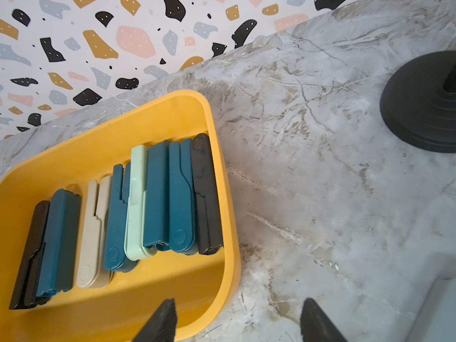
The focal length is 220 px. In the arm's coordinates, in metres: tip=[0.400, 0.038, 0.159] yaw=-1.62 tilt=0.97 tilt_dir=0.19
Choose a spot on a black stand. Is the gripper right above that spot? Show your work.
Black stand: at (452, 99)
Where the gripper would land: (287, 309)
Error right in the image ≈ 0.181 m
Error up in the image ≈ 0.174 m
Image right, in the arm's axes = (cos(yaw), sin(yaw)) = (cos(-1.62), sin(-1.62)) = (-0.049, -0.999)
Image up, in the arm's axes = (-sin(yaw), cos(yaw)) = (0.999, -0.049)
Move = error right · image right + error up · image up = 0.181 · (-0.049, -0.999) + 0.174 · (0.999, -0.049) = (0.165, -0.189) m
New position = tip + move = (0.400, 0.038) + (0.165, -0.189) = (0.565, -0.151) m
Length of the move = √(0.165² + (-0.189)²) = 0.251 m
Lined up (within 0.02 m)? 0.251 ≥ 0.02, so no
